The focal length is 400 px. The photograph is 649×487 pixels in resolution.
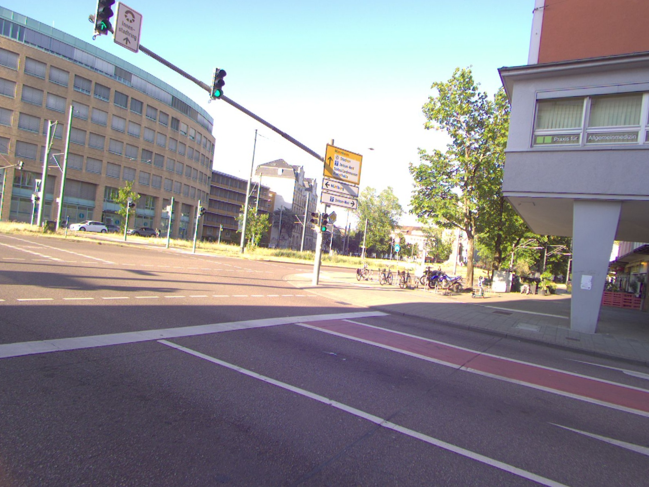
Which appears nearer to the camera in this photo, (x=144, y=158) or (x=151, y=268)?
(x=151, y=268)

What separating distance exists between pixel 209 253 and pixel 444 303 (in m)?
20.2

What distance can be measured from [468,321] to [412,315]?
5.56 ft

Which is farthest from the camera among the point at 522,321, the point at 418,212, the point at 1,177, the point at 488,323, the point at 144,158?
the point at 144,158

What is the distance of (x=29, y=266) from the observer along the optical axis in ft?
37.1

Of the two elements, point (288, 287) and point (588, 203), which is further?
point (288, 287)

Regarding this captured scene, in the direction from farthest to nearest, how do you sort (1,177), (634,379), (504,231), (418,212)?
(1,177), (504,231), (418,212), (634,379)

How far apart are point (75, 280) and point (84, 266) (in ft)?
11.2

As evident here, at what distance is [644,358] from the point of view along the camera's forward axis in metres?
9.20

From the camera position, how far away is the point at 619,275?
39971mm

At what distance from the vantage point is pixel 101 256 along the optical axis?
1693 cm

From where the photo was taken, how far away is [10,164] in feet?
176

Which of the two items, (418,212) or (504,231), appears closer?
(418,212)

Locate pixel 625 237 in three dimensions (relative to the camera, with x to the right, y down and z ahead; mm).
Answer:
(15728, -302, 20299)

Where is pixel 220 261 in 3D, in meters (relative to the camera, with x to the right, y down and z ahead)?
(-6.28, 1.05, 24.51)

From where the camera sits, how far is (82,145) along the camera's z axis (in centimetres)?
5973

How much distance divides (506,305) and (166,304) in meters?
16.4

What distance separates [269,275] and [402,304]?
810 cm

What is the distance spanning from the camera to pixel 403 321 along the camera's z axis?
11.2 m

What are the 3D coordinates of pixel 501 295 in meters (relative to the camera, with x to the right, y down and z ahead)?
(11.97, 3.39, 26.55)

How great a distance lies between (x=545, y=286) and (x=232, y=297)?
31412 mm

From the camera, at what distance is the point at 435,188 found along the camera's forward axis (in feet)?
90.8

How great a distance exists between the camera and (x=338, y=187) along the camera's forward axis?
699 inches
